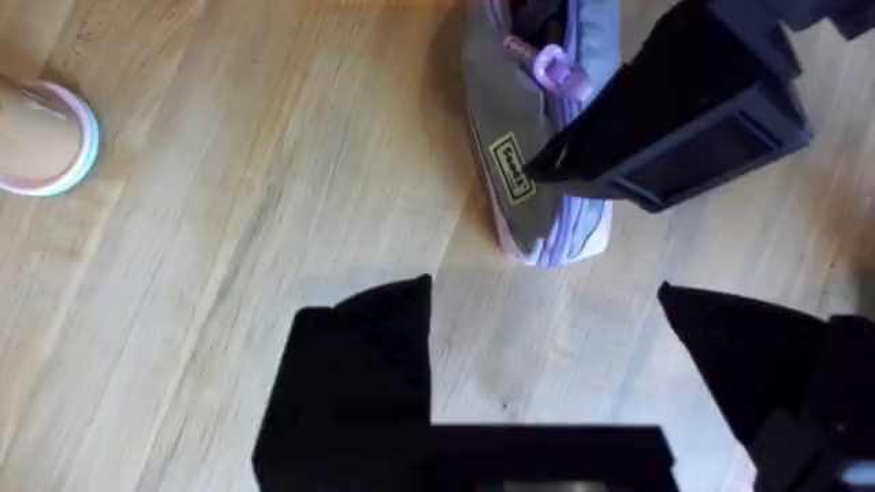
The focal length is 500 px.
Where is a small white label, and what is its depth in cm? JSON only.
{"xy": [506, 152], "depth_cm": 30.0}
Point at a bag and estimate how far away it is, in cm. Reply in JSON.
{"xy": [533, 86], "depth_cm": 27.2}
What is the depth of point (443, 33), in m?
0.356
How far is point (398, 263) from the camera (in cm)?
34.7
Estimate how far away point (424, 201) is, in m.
0.349
